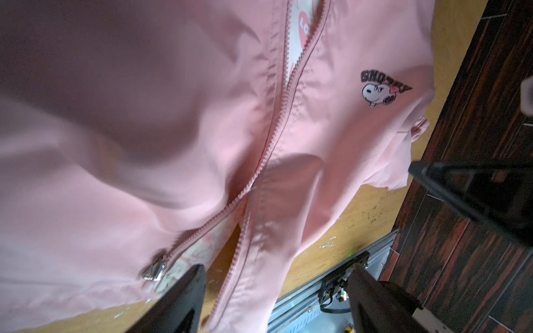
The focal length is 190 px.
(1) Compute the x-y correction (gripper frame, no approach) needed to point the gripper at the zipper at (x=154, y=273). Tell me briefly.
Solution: Move the gripper 10.8 centimetres left and 6.8 centimetres down.
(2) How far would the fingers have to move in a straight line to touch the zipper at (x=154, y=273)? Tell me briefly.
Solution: Looks like 13.8 centimetres.
